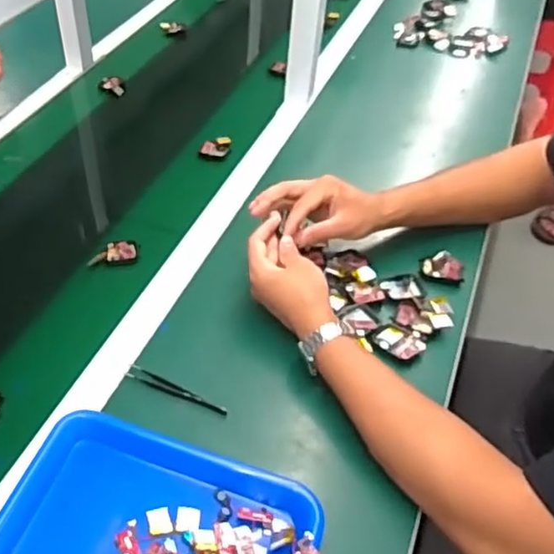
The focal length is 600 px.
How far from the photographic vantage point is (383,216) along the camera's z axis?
71.9 cm

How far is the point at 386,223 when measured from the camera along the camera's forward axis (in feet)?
2.383

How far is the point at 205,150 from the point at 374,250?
0.298m

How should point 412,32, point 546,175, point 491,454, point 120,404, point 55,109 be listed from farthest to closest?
1. point 412,32
2. point 55,109
3. point 546,175
4. point 120,404
5. point 491,454

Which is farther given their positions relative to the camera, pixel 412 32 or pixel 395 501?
pixel 412 32

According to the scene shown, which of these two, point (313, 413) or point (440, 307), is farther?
point (440, 307)

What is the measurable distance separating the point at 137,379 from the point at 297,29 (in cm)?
59.6

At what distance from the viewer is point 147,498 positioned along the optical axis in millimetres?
514

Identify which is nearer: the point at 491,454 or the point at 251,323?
the point at 491,454

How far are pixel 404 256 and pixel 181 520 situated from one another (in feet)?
1.377

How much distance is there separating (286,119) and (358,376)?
520 mm

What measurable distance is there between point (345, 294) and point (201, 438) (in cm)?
24.2

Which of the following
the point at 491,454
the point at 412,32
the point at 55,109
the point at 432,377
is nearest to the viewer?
the point at 491,454

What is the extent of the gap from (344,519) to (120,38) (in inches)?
39.05

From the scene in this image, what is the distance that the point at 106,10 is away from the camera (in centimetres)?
166.4

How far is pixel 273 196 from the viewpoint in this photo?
69.2cm

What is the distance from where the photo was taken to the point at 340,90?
108.8 cm

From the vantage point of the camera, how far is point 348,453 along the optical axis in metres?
0.568

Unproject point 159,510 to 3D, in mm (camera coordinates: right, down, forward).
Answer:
(-103, 201, 500)

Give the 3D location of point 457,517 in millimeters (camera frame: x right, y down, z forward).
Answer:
(130, 185, 498)

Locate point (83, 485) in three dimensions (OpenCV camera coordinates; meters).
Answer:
(-0.173, 0.187, 0.505)

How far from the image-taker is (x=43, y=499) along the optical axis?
1.591 ft

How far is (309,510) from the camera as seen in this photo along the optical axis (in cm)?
50.2
